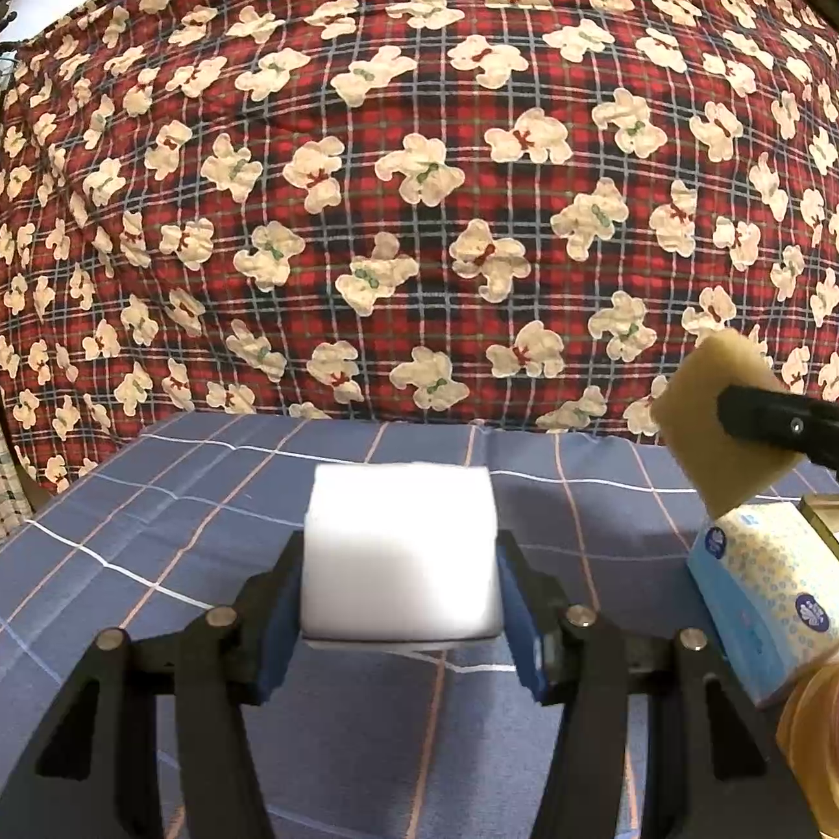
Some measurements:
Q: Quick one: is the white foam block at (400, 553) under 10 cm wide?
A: yes
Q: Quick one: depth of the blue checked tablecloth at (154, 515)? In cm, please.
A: 26.7 cm or so.
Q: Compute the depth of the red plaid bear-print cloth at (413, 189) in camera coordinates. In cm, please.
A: 29.5 cm from the camera.
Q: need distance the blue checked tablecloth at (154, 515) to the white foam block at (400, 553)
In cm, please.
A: About 25.7 cm apart.
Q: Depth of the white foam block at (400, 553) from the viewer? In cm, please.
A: About 10.3 cm from the camera.
